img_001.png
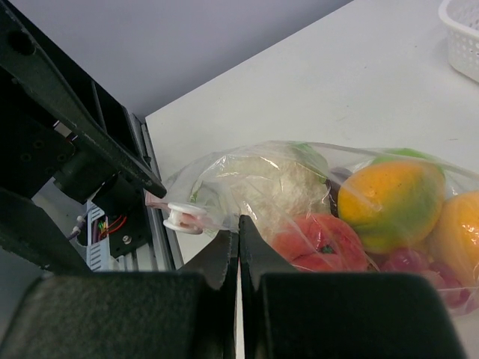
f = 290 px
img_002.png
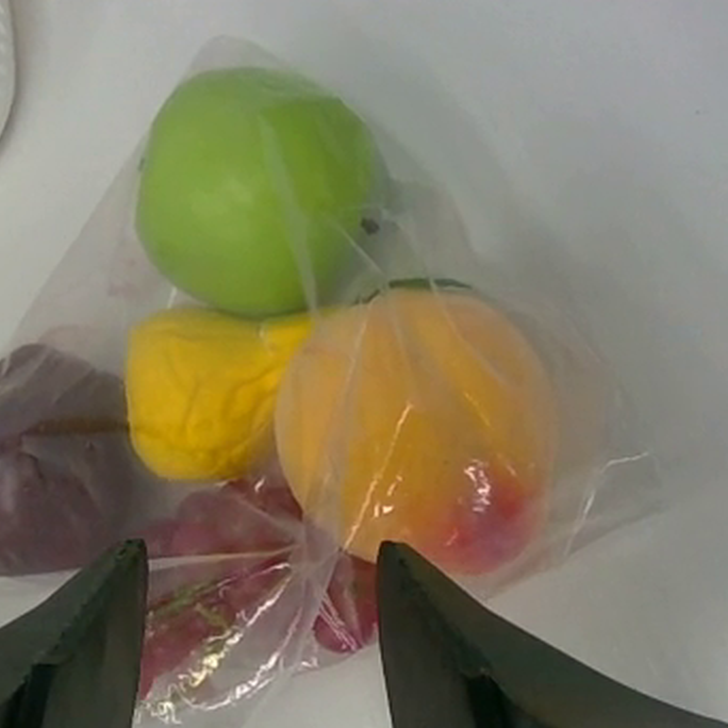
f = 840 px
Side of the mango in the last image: left.
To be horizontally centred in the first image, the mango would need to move left.
